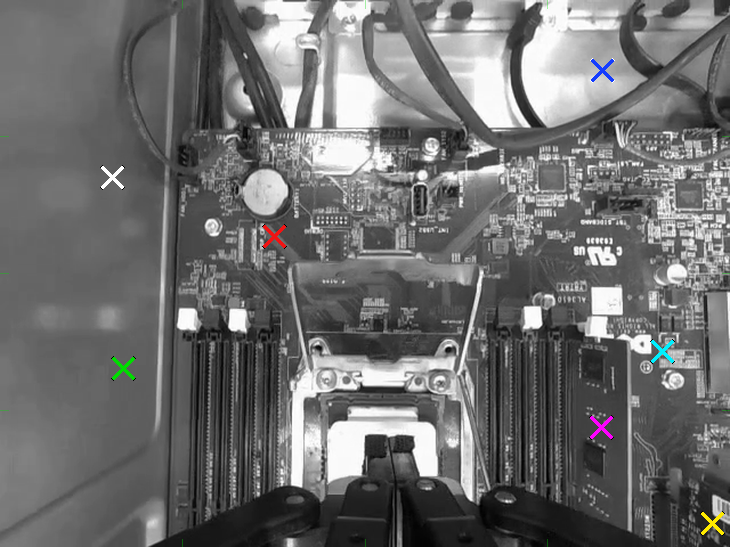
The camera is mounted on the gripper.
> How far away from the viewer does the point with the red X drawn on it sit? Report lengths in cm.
19.6 cm.
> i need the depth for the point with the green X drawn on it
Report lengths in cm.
16.2 cm.
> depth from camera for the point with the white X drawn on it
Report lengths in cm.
15.4 cm.
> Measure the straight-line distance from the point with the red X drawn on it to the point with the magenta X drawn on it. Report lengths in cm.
14.9 cm.
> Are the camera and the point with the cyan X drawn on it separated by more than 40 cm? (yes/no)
No.
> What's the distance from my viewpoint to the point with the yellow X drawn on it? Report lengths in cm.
15.7 cm.
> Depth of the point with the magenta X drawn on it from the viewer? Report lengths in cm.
16.5 cm.
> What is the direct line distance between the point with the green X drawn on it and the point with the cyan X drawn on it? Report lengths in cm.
21.3 cm.
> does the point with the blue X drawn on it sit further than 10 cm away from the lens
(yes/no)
Yes.
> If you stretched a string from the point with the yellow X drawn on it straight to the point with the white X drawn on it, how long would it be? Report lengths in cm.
24.0 cm.
